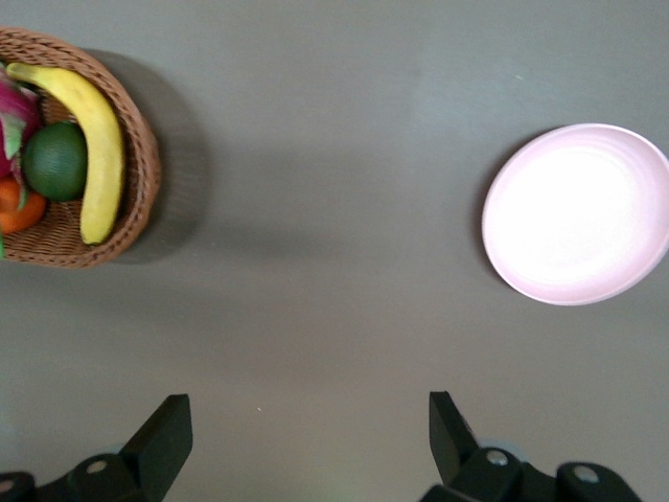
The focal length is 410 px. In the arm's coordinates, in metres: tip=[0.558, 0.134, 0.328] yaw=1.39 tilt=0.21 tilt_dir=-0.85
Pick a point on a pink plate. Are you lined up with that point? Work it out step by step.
Pink plate: pixel (577, 214)
Where the gripper would land: (360, 226)
Gap right in the image ≈ 0.241 m
Gap up in the image ≈ 0.019 m
Image right, in the arm's axes = (cos(yaw), sin(yaw)) = (cos(1.39), sin(1.39)) = (0.180, 0.984)
Image up, in the arm's axes = (-sin(yaw), cos(yaw)) = (-0.984, 0.180)
Move = gap right × image right + gap up × image up = 0.241 × (0.180, 0.984) + 0.019 × (-0.984, 0.180) = (0.025, 0.241) m
New position = tip + move = (0.558, 0.134) + (0.025, 0.241) = (0.583, 0.375) m
Distance to move = √(0.025² + 0.241²) = 0.242 m
Lined up (within 0.02 m)? 0.242 ≥ 0.02, so no
